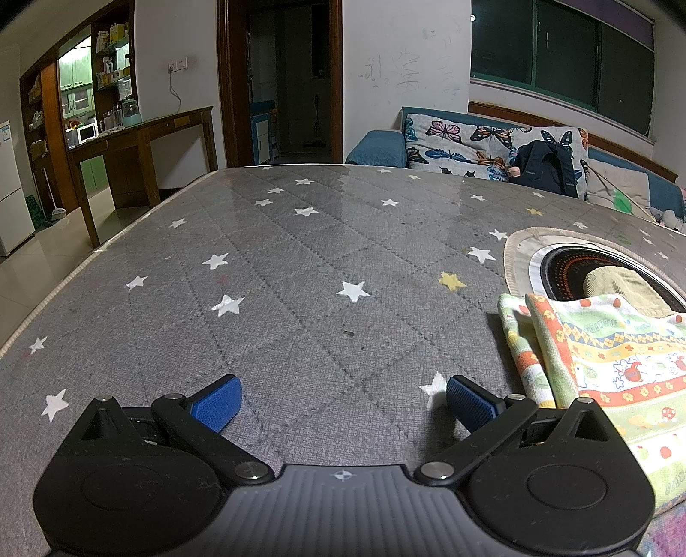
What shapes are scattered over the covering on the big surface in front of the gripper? White and yellowish stars
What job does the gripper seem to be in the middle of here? It may be about to handle the colourful patterned fabric, but its jaws are open and empty, so the exact task isn't clear.
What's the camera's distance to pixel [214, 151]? Maybe 202.9 cm.
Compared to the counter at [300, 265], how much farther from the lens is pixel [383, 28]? Pixel [383, 28] sits 112.5 cm further back.
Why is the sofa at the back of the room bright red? The sofa isn't red; it's blue.
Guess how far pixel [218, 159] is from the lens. About 207.5 cm from the camera.
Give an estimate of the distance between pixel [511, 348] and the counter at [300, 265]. Roughly 17.0 cm in a straight line.
